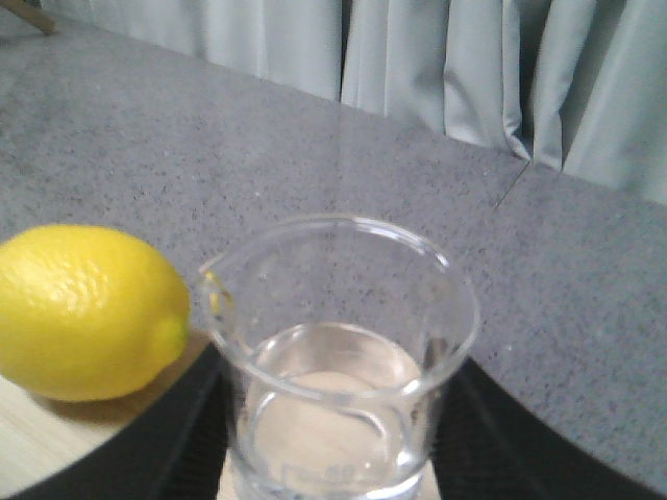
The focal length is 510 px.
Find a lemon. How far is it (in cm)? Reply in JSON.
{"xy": [96, 304], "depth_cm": 17.4}
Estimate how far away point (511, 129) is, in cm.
45.2
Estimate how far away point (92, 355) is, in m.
0.175
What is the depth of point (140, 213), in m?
0.352
